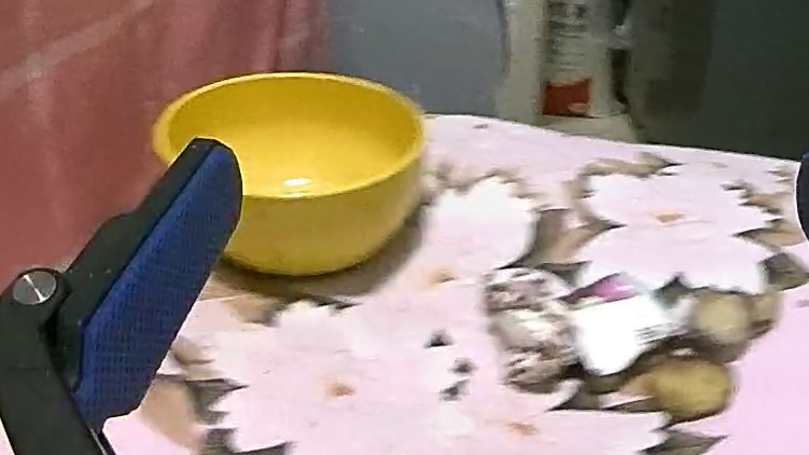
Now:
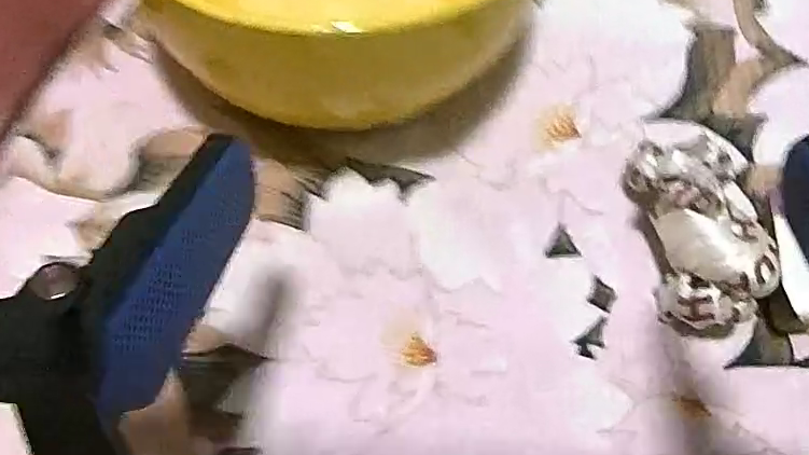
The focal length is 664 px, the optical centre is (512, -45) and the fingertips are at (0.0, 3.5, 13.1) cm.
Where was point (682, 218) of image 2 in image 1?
[509, 313]
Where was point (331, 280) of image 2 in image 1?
[285, 353]
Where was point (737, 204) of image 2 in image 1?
[551, 307]
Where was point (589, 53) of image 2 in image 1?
[463, 233]
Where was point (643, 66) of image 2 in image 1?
[499, 238]
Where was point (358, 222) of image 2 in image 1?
[305, 325]
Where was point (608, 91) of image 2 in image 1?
[475, 254]
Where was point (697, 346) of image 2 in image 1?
[529, 397]
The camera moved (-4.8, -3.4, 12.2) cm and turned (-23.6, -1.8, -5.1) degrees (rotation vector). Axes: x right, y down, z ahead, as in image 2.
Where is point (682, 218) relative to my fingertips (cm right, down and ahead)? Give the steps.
Same point in image 1: (509, 313)
Lens distortion: too large to triangulate
Depth: about 16.8 cm
Right of the camera: about 4.7 cm
Down from the camera: about 7.2 cm
From the fingertips = (right, down, depth) - fingertips = (4.7, 7.2, 16.8) - (0.0, 3.5, 13.1) = (4.7, 3.7, 3.7) cm
If I closed now, would that point be between the fingertips? no
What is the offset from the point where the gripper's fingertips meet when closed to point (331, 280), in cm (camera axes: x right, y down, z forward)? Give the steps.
Same point in image 1: (285, 353)
Lens distortion: too large to triangulate
Depth: about 15.3 cm
Right of the camera: about -4.7 cm
Down from the camera: about 8.4 cm
From the fingertips = (right, down, depth) - fingertips = (-4.7, 8.4, 15.3) - (0.0, 3.5, 13.1) = (-4.7, 4.9, 2.2) cm
If I closed now, would that point be between the fingertips? no
